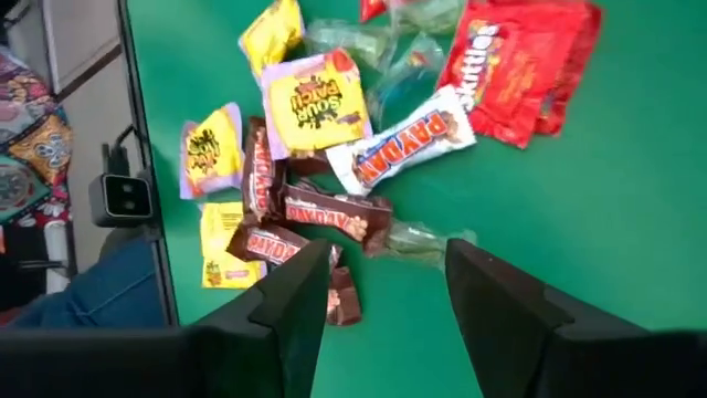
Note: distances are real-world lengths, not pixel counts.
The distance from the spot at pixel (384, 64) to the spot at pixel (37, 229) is 228.8 cm.
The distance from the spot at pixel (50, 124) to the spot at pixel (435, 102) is 244.9 cm.
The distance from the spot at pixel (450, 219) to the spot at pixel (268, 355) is 20.9 cm.
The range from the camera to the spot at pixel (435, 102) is 24.3 cm.
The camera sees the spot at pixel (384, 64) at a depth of 27.2 cm.
